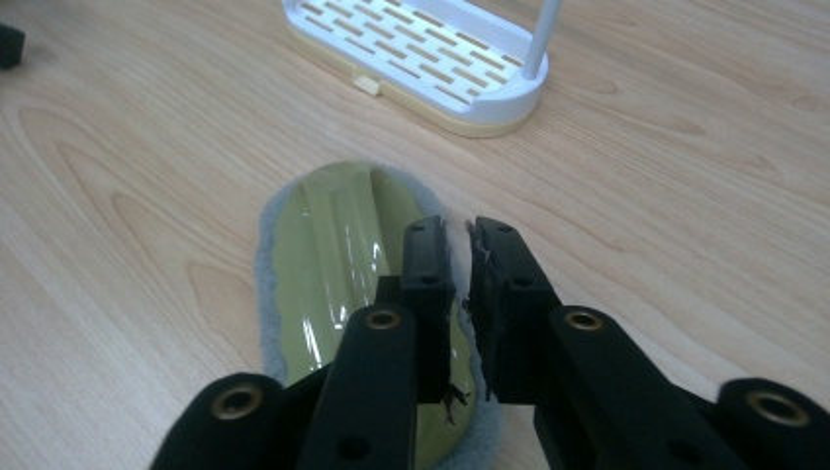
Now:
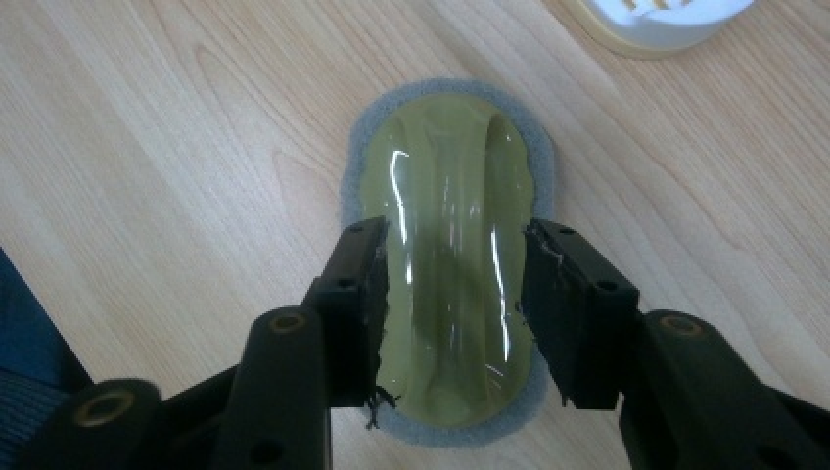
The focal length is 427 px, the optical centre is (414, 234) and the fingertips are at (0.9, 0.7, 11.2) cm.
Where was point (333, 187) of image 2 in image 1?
[249, 281]
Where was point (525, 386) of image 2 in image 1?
[475, 412]
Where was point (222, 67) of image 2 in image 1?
[138, 206]
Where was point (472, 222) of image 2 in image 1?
[377, 259]
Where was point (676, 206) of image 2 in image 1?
[559, 231]
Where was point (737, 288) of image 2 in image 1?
[638, 284]
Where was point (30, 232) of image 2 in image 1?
out of view
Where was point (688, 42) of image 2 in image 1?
[517, 115]
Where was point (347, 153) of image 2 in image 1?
[258, 237]
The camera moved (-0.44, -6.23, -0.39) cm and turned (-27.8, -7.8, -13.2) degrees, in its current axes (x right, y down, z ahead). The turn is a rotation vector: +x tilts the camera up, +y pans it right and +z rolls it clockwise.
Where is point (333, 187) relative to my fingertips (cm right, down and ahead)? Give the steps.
Match in image 1: (249, 281)
Lens distortion: small
Without the rotation = (249, 281) rotated by (27.8, 7.8, 13.2) degrees = (320, 34)
Disparity in y = 34 - 187 = -153 px
Pixels from centre = 34 - 234 = -200 px
Depth = (focal length · move down - pixels from centre · move ahead) / disparity = (427 · (-6.23) - (-200) · (-0.39)) / (-153) = (-2660.21 - 78) / (-153) = -2738.21 / (-153) = 17.9 cm
Right of the camera = (x - centre x) · depth / focal length = (333 - 414) · 17.9 / 427 = -3.4 cm
Down from the camera = (y - centre y) · depth / focal length = (187 - 234) · 17.9 / 427 = -2.0 cm
From the fingertips = (right, down, depth) - fingertips = (-3.4, -2.0, 17.9) - (0.9, 0.7, 11.2) = (-4.3, -2.7, 6.7) cm
Is that point where the fingertips would close? no
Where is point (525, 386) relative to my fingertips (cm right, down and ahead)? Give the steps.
Match in image 1: (475, 412)
Lens distortion: small
Without the rotation = (475, 412) rotated by (27.8, 7.8, 13.2) degrees = (512, 213)
Disparity in y = 213 - 386 = -173 px
Pixels from centre = 213 - 234 = -21 px
Depth = (focal length · move down - pixels from centre · move ahead) / disparity = (427 · (-6.23) - (-21) · (-0.39)) / (-173) = (-2660.21 - 8.19) / (-173) = -2668.4 / (-173) = 15.4 cm
Right of the camera = (x - centre x) · depth / focal length = (525 - 414) · 15.4 / 427 = 4.0 cm
Down from the camera = (y - centre y) · depth / focal length = (386 - 234) · 15.4 / 427 = 5.5 cm
From the fingertips = (right, down, depth) - fingertips = (4.0, 5.5, 15.4) - (0.9, 0.7, 11.2) = (3.1, 4.8, 4.2) cm
Is that point where the fingertips would close? no
